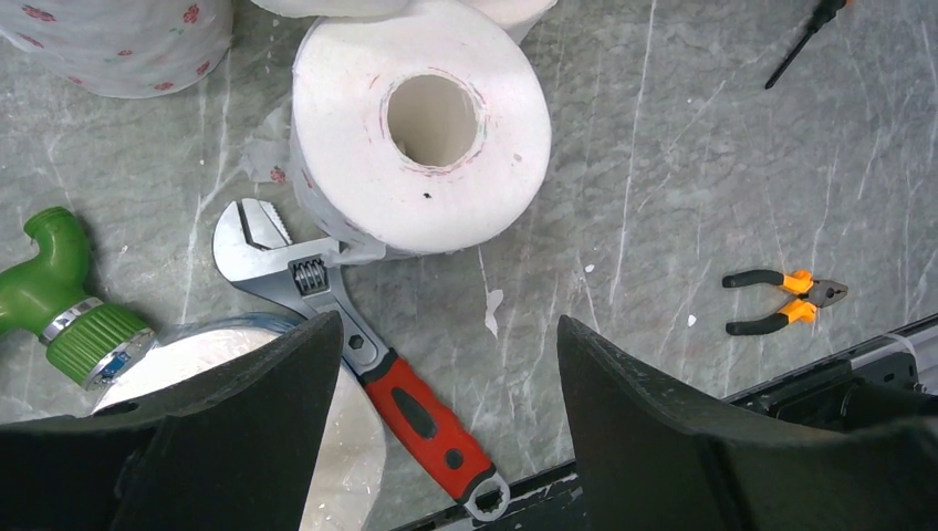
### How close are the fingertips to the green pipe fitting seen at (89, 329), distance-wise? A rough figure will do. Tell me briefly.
approx 19 centimetres

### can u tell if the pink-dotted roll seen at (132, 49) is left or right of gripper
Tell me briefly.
The answer is left.

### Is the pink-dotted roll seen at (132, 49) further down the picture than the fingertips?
No.

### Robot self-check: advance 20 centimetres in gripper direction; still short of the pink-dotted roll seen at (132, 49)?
No.

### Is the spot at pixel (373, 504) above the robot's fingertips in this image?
No.

